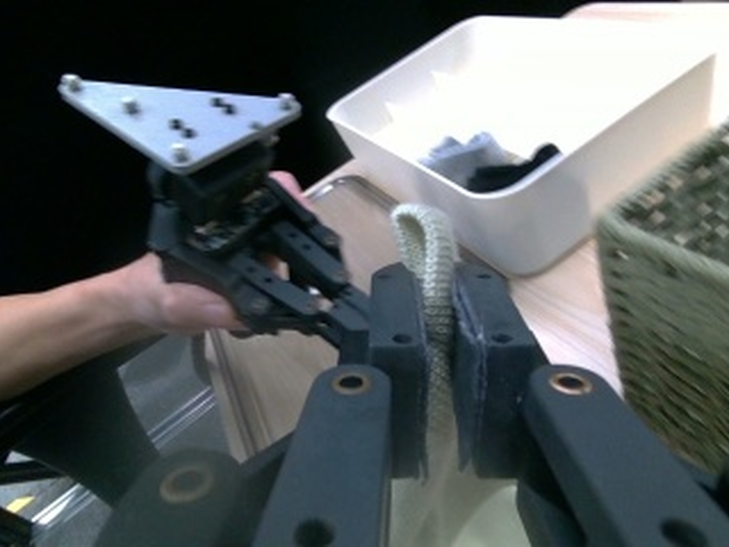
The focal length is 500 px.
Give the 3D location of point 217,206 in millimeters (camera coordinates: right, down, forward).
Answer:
(-68, -31, 232)

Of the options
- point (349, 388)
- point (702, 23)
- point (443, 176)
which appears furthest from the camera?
point (702, 23)

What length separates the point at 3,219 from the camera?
108.5cm

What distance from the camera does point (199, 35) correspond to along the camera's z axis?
43.41 inches

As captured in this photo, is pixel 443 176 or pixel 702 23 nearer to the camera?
pixel 443 176

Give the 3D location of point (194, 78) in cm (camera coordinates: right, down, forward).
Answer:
(-38.4, -44.2, 113.4)

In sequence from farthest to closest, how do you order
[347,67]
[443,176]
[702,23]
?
[347,67]
[702,23]
[443,176]

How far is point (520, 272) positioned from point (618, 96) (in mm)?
194

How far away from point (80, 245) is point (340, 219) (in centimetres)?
93.4

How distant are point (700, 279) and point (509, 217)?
151mm

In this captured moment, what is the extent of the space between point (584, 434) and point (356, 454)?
0.090 feet

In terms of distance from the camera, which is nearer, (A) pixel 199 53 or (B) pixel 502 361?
(B) pixel 502 361

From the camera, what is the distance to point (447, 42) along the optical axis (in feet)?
1.714

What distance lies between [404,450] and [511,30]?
19.43 inches

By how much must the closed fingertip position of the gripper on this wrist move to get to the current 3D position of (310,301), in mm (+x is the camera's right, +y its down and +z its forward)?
(-38, 5, 112)

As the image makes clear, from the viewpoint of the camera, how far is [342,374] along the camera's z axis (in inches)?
2.79

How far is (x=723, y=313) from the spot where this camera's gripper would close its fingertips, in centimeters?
9.7

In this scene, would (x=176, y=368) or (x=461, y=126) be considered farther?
(x=176, y=368)

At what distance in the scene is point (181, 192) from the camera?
0.219m

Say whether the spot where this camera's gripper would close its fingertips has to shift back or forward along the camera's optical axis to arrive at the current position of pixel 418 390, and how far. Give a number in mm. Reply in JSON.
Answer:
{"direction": "back", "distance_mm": 36}

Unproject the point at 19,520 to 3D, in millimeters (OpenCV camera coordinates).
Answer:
(-916, 659, 1346)

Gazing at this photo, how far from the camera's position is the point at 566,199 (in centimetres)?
29.4

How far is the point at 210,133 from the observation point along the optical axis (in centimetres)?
21.2

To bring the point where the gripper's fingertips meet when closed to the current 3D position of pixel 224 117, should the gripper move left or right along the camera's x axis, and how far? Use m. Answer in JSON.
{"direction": "left", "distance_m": 0.075}

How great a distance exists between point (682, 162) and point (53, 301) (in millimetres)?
399

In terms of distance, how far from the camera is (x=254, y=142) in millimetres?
236

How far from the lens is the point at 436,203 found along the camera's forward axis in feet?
1.179
